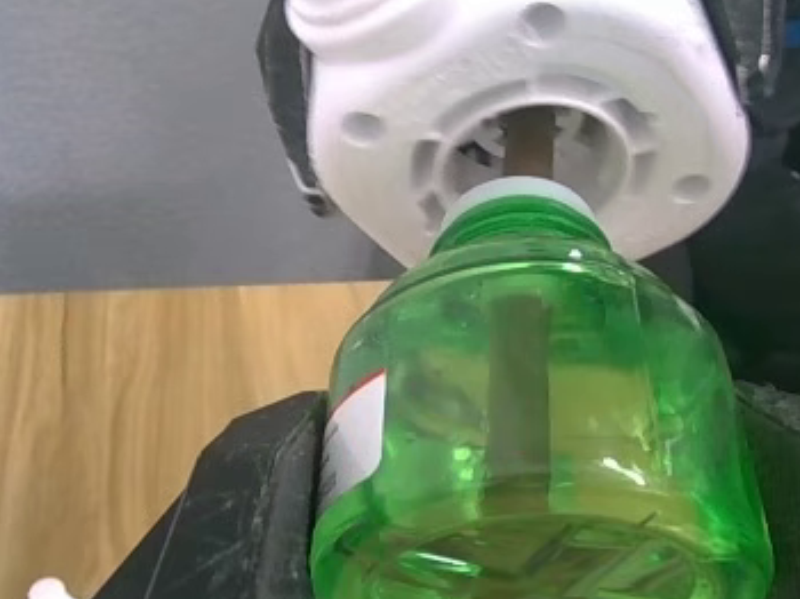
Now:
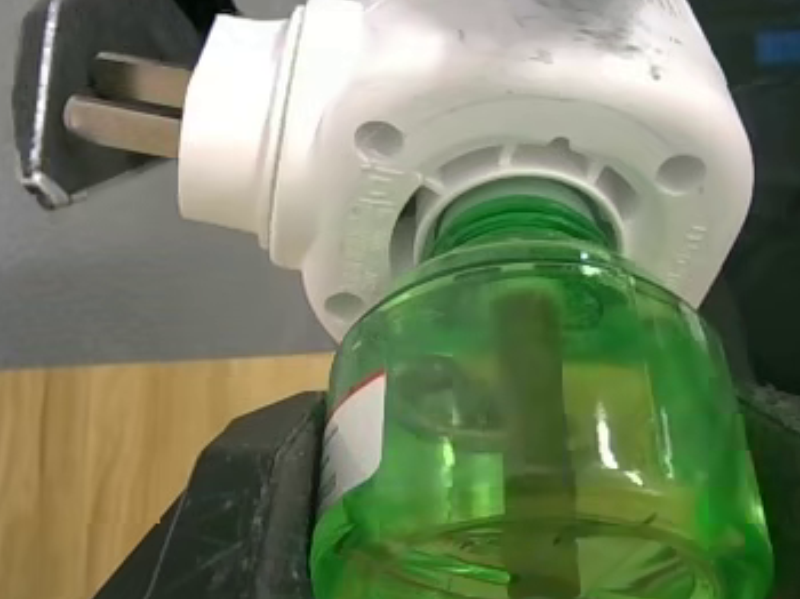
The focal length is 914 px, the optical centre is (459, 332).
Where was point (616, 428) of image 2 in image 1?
moved
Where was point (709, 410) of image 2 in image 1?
on the gripper
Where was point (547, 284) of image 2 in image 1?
moved
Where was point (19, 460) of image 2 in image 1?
[43, 376]
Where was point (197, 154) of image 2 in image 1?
moved
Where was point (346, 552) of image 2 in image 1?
on the gripper
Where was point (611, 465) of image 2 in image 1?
moved
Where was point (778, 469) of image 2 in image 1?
on the gripper
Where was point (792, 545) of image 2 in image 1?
on the gripper
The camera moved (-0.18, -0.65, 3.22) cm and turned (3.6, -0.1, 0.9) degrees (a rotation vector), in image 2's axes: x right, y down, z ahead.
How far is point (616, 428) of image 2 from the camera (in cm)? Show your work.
In image 1: it moved, so can't triangulate
Depth by eye ≈ 7.4 cm
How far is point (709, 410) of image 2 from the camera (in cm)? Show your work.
In image 1: it moves with the camera, so can't triangulate
Depth by eye ≈ 8.1 cm
